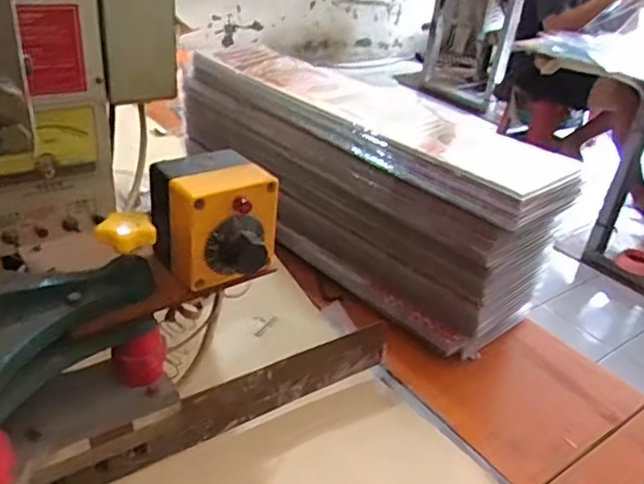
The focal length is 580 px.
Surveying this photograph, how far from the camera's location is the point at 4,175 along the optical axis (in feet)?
1.857

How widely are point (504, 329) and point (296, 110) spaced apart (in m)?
0.368

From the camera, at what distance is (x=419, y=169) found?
2.018 ft

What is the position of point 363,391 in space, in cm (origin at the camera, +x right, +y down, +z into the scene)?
(4.2, 15.2, 58.9)

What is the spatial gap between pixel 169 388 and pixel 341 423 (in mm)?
195

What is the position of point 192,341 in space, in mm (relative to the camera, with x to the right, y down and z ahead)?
(-110, 84, 491)

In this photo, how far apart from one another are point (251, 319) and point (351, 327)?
11.7cm

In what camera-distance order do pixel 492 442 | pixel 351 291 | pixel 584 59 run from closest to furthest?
pixel 492 442, pixel 351 291, pixel 584 59

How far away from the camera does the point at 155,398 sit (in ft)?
1.390

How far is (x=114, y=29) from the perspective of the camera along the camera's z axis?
566 millimetres

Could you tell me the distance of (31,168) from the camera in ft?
1.877

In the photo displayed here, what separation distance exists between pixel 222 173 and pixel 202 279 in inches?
3.04

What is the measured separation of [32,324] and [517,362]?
522mm

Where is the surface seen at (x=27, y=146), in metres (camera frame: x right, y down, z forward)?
(-0.142, -0.046, 0.280)

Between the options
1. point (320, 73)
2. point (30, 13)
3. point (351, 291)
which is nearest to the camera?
point (30, 13)

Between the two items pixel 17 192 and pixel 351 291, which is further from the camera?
pixel 351 291

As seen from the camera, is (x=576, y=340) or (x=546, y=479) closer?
(x=546, y=479)

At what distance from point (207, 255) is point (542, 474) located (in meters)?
0.377

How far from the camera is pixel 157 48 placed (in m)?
0.606

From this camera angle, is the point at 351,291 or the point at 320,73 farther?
the point at 320,73

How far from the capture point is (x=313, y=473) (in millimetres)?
500

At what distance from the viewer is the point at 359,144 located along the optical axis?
0.675 meters

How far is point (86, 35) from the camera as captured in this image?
554 mm
